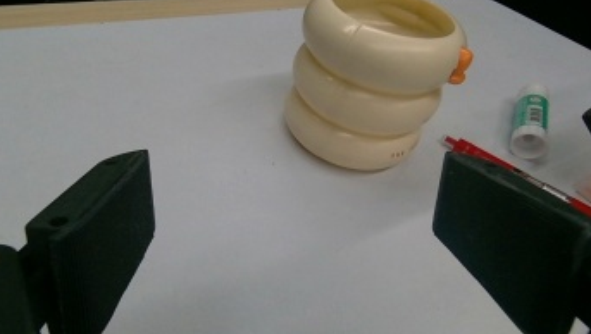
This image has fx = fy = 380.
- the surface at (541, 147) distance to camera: 0.309 m
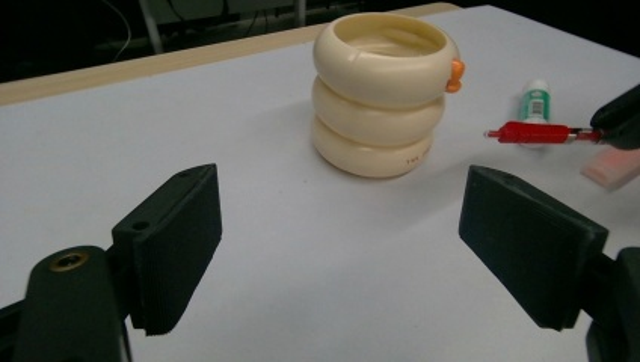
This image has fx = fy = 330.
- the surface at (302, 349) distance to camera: 0.172 m
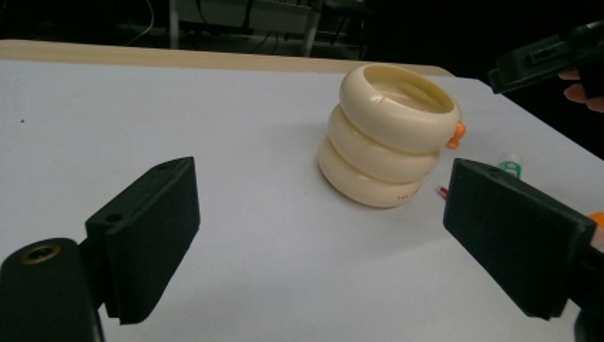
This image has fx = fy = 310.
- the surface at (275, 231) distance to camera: 0.235 m
